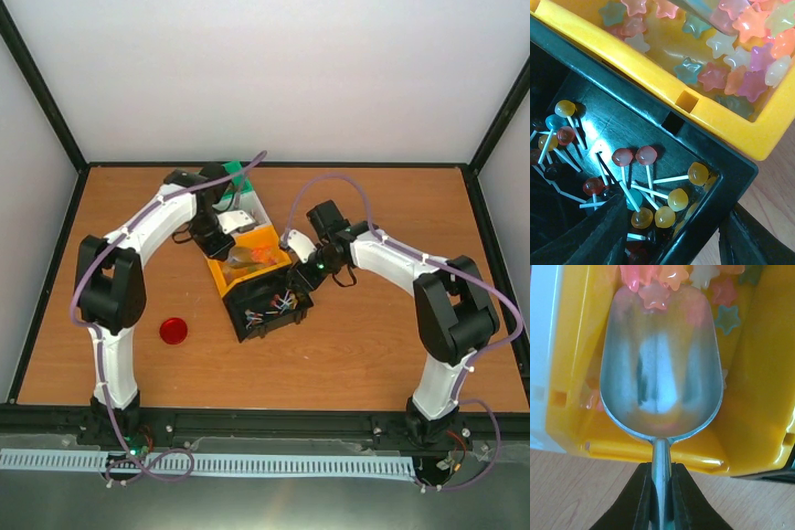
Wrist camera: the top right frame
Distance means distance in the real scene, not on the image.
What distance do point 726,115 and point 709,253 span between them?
0.384 feet

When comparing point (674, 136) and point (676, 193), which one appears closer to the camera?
point (674, 136)

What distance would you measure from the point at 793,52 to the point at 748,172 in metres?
0.100

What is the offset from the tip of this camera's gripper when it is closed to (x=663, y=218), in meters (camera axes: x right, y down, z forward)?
(-0.005, 0.026, 0.053)

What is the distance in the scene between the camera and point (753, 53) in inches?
5.60

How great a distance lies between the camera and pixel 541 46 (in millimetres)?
101

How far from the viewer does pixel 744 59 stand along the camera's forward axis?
5.68 inches

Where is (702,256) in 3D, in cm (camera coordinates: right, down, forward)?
(2.8, 8.8, 15.1)

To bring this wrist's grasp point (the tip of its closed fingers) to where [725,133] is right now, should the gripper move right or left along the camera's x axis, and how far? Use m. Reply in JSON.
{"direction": "right", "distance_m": 0.017}

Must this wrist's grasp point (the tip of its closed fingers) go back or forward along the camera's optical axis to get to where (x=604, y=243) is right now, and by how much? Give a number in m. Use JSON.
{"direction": "back", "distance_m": 0.026}

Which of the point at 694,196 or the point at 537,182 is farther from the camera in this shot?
the point at 537,182

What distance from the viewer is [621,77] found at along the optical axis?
9.1 centimetres

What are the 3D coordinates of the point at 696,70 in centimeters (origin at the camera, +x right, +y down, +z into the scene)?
(2.5, -4.4, 15.4)

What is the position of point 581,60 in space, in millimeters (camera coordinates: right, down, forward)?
(-35, -31, 95)

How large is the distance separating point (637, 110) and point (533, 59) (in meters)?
0.121

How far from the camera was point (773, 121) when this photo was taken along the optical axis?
74 mm

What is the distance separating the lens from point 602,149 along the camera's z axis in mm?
174

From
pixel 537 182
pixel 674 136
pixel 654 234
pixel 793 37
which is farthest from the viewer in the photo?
pixel 537 182

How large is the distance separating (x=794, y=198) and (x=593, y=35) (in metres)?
0.151

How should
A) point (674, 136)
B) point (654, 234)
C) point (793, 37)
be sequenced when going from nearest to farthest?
point (674, 136) < point (793, 37) < point (654, 234)

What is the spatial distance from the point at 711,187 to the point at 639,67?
0.055 metres

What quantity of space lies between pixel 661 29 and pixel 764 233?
0.152 m

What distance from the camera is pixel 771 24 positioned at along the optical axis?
0.453 feet

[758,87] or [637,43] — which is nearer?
[758,87]

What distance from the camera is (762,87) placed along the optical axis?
139 mm

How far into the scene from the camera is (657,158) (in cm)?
16.1

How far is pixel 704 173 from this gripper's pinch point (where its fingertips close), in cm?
5.2
